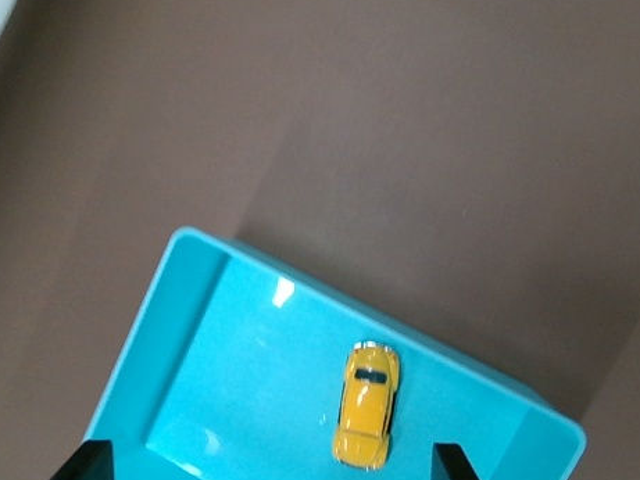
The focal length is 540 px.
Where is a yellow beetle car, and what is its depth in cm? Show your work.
Position in the image: (371, 376)
Opposite edges: (357, 466), (377, 344)
Size in pixels = sqrt((377 - 357)**2 + (466 - 344)**2) = 124 px
Physical size ~ 10.2 cm
Depth = focal length * physical size / size in pixels = 540 * 10.2 / 124 = 44.4 cm
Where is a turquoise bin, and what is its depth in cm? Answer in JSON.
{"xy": [217, 411], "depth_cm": 50.1}
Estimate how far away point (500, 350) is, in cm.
45.1
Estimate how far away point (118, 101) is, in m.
0.501
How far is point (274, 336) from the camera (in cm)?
48.8
